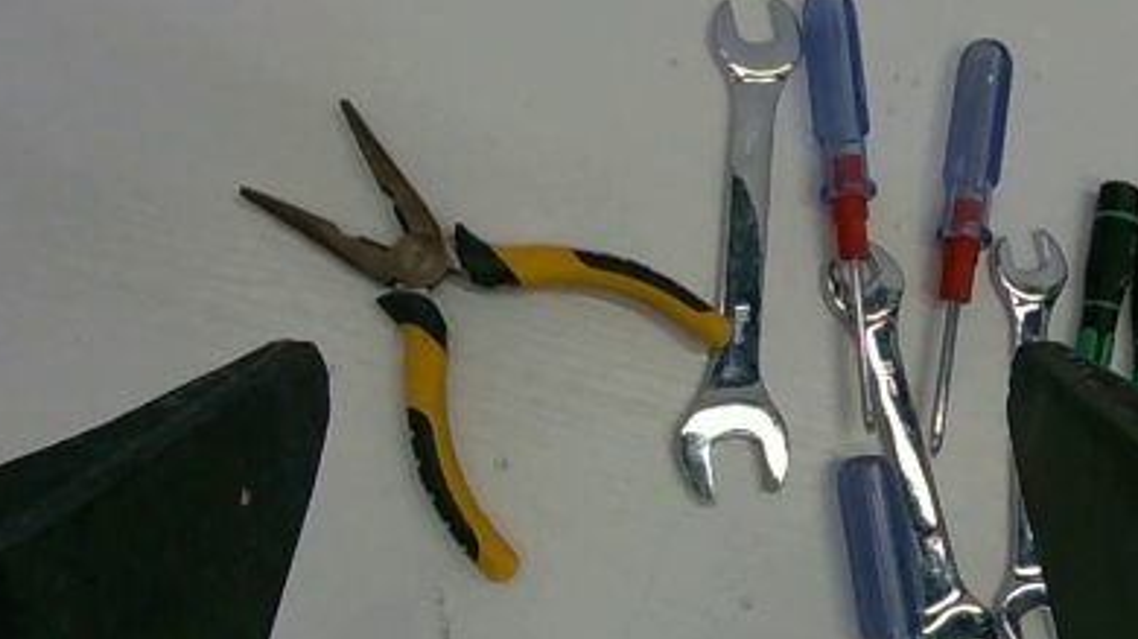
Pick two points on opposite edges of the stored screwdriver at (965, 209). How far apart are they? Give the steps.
Actual size ~ 15.5 cm
Edge pixels: (931, 450), (989, 43)
Size in the image = sqrt((989 - 931)**2 + (450 - 43)**2) = 411 px
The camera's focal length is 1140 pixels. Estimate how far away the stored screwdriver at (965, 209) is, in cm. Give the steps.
Distance from the camera = focal length * actual size / size in the image = 1140 * 15.5 / 411 = 43.0 cm
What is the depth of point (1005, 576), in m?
0.40
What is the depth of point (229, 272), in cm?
35.6
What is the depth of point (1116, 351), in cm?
42.6
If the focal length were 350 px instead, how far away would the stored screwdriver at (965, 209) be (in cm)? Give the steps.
Distance from the camera = focal length * actual size / size in the image = 350 * 15.5 / 411 = 13.2 cm
